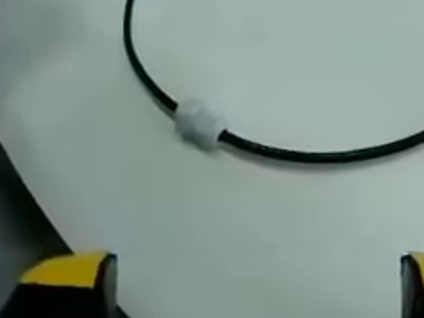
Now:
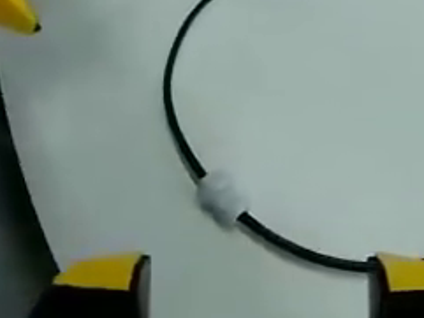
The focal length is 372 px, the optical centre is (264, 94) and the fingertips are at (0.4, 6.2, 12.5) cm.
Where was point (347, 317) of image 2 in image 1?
[342, 208]
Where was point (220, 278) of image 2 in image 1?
[212, 200]
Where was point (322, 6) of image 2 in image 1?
out of view
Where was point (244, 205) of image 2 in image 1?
[222, 124]
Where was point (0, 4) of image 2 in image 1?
out of view
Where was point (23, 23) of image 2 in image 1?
out of view
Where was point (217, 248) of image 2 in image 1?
[203, 172]
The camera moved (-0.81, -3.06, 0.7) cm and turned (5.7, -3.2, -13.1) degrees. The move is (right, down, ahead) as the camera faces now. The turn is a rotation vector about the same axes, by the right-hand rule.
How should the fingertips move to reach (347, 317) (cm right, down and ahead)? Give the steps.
Same point in image 1: (342, 208)
Lens distortion: too large to triangulate
Depth ≈ 17.2 cm
Right of the camera ≈ 4.5 cm
Down from the camera ≈ 12.1 cm
Offset = (right, down, depth) - fingertips = (4.5, 12.1, 17.2) - (0.4, 6.2, 12.5) = (4.1, 5.9, 4.7) cm
Between the fingers? no
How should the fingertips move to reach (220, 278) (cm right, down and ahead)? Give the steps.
Same point in image 1: (212, 200)
Lens distortion: too large to triangulate
Depth ≈ 19.3 cm
Right of the camera ≈ -2.5 cm
Down from the camera ≈ 10.5 cm
Offset = (right, down, depth) - fingertips = (-2.5, 10.5, 19.3) - (0.4, 6.2, 12.5) = (-2.9, 4.3, 6.8) cm
Between the fingers? no
